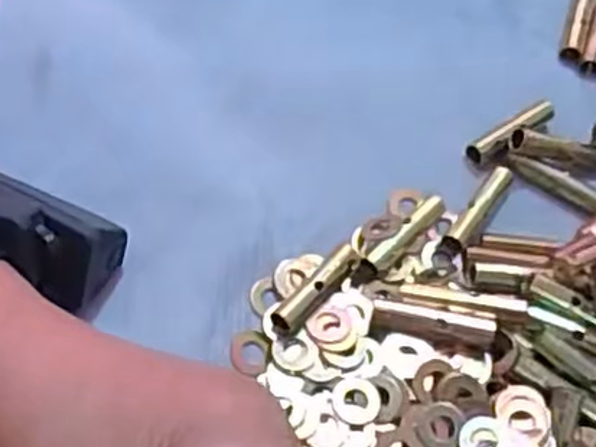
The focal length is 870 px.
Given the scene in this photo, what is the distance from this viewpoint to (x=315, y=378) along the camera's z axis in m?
0.313

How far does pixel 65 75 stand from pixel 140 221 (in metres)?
0.070

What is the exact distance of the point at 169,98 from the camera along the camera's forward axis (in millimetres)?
352

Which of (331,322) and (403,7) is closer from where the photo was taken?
(331,322)

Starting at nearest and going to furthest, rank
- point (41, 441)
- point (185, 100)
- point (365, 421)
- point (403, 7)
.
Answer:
point (41, 441) → point (365, 421) → point (185, 100) → point (403, 7)

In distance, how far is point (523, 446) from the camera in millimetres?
302

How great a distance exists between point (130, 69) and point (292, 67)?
0.070 metres

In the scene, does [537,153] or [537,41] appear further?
[537,41]

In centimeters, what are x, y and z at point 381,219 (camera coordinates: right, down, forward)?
(3.3, -0.1, 34.6)

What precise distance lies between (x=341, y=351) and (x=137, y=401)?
0.108 meters

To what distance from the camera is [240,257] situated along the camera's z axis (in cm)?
33.3

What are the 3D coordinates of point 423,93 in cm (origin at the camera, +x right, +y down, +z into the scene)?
(5.4, -5.6, 38.1)

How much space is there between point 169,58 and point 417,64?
10.9 cm

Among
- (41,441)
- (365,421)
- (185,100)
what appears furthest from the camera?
(185,100)

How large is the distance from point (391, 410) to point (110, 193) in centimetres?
13.1

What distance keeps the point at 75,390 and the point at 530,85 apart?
0.254 m

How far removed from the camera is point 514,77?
15.53 inches

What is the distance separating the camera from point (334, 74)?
377mm

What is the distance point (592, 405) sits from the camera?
315 millimetres

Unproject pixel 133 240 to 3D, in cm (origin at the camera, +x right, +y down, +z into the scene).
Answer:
(-6.2, 0.6, 32.5)

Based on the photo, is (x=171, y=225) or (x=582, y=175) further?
(x=582, y=175)

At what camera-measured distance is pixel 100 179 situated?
13.09 inches

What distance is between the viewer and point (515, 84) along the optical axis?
1.290ft
